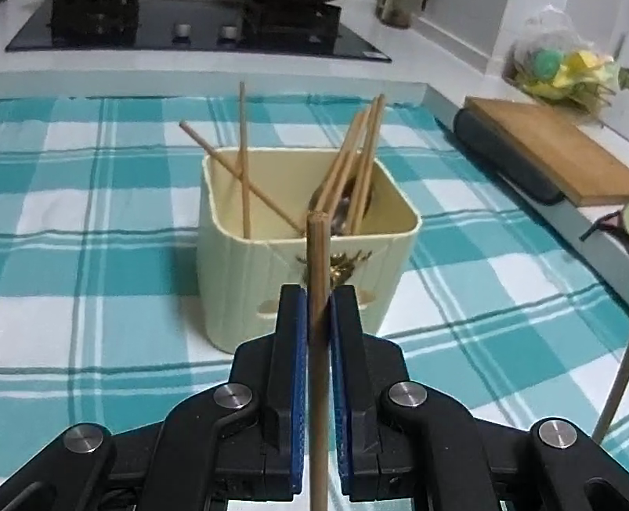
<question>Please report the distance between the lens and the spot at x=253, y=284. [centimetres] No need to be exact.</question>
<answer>34</answer>
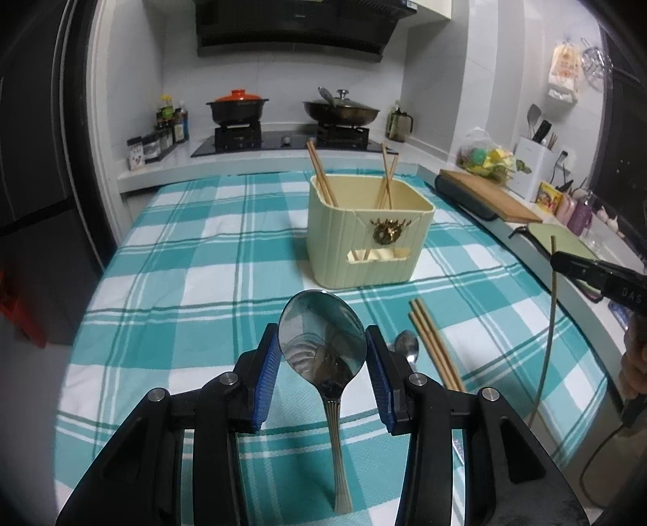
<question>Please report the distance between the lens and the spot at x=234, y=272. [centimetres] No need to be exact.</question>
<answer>36</answer>
